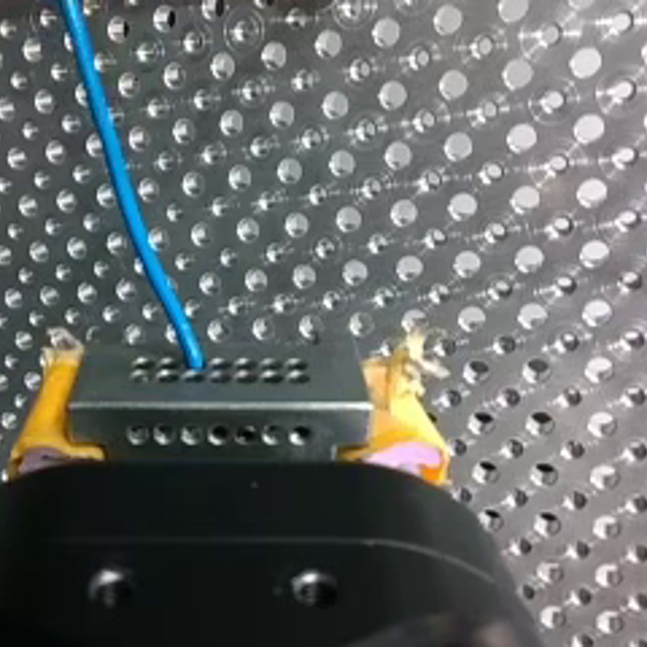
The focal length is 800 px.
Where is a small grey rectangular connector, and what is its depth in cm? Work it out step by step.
Position in the image: (276, 405)
Edge pixels: (71, 403), (370, 403)
Size in pixels = 370 - 71 = 299 px
True size: about 4.3 cm
Distance = focal length * true size / size in pixels = 800 * 4.3 / 299 = 11.5 cm
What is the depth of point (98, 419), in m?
0.12
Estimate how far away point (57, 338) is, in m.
0.37
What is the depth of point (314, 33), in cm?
28.1
